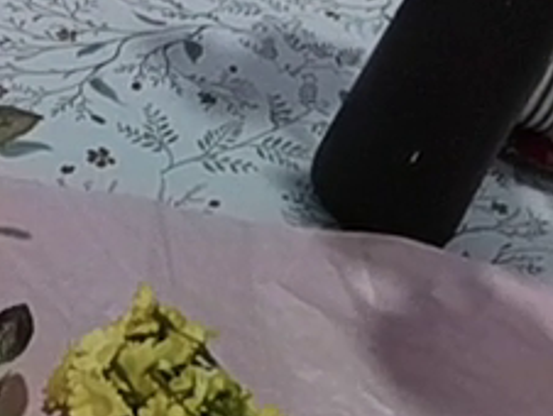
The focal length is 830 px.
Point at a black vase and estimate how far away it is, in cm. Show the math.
Position in the image: (414, 138)
Opposite edges: (387, 28), (521, 103)
Span in the image = √((521 − 387)² + (103 − 28)²) = 154 px
Real span ≈ 8.2 cm
Depth = focal length × real span ÷ span in the image = 830 × 8.2 ÷ 154 = 44.2 cm
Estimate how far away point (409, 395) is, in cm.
40.1
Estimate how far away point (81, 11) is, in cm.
54.6
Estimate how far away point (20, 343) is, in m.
0.296
